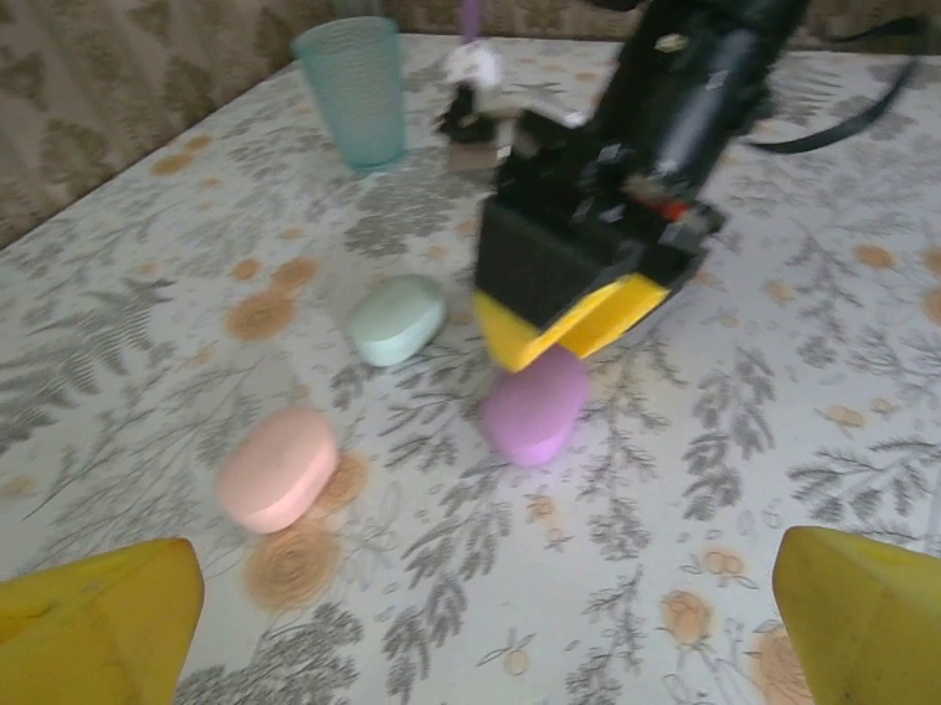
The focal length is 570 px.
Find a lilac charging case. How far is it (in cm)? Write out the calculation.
Location: (531, 410)
Opposite edges: (497, 381), (574, 427)
Span in the image = sqrt((574 - 497)^2 + (427 - 381)^2) = 90 px
True span: about 4.3 cm
Depth = focal length * true span / span in the image = 570 * 4.3 / 90 = 27.2 cm
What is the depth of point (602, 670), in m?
0.20
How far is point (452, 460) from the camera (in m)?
0.27
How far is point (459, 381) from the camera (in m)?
0.31
